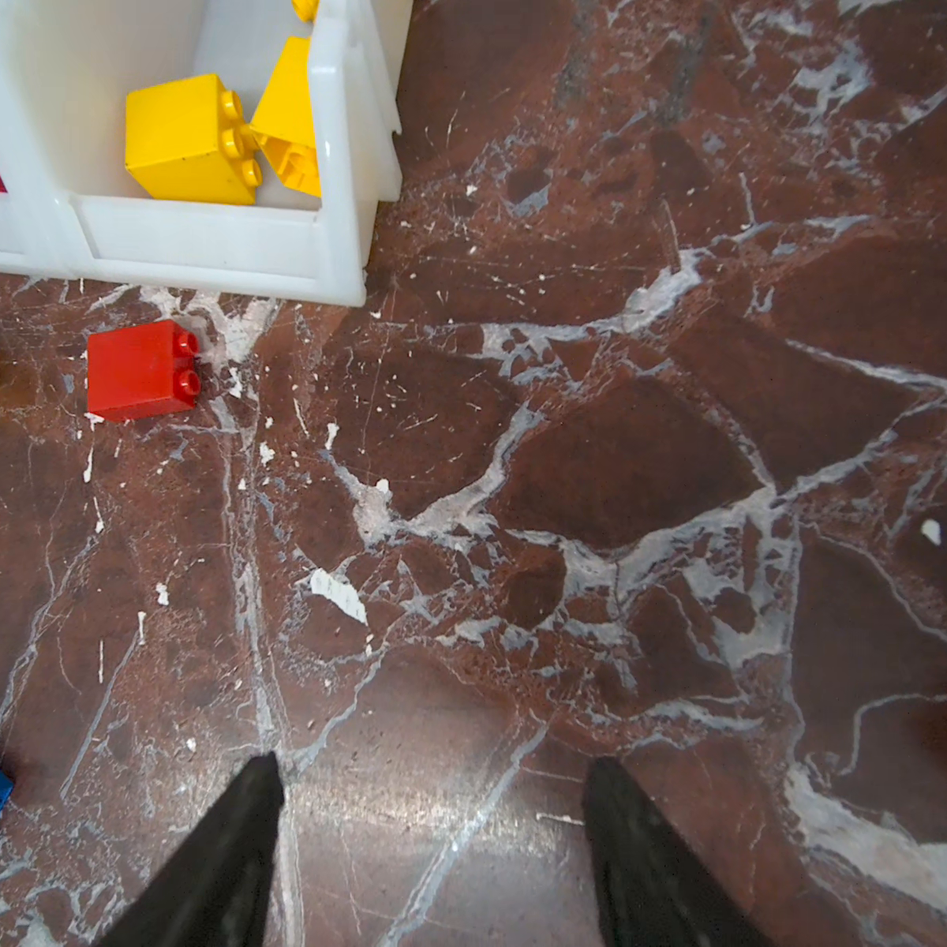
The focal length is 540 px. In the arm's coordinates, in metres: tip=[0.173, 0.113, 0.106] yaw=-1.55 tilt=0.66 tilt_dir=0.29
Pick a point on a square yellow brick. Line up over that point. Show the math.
Square yellow brick: at (189, 149)
Spot straight below the gripper: (476, 674)
Gap right in the picture ≈ -0.100 m
Gap up in the picture ≈ 0.182 m
Picture right, in the arm's axes = (cos(yaw), sin(yaw)) = (cos(-1.55), sin(-1.55)) = (0.021, -1.000)
Picture up, in the arm's axes = (-sin(yaw), cos(yaw)) = (1.000, 0.021)
Move = gap right × picture right + gap up × picture up = -0.100 × (0.021, -1.000) + 0.182 × (1.000, 0.021) = (0.180, 0.104) m
New position = tip + move = (0.173, 0.113) + (0.180, 0.104) = (0.353, 0.217) m
Distance to move = √(0.180² + 0.104²) = 0.208 m
Lined up before the move (within 0.02 m)? 0.208 ≥ 0.02, so no
